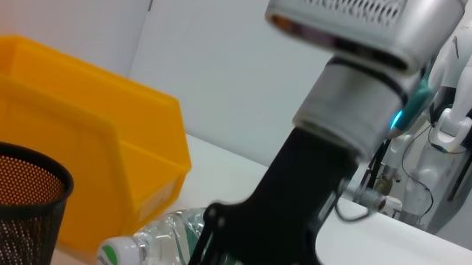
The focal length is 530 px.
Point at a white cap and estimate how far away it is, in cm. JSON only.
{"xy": [118, 259], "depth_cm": 37.6}
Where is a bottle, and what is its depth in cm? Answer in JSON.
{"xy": [149, 259], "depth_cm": 39.7}
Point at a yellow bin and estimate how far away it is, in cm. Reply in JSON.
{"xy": [21, 93], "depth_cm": 40.6}
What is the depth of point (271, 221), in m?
0.32
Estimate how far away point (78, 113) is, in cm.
39.6
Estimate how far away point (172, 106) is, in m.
0.51
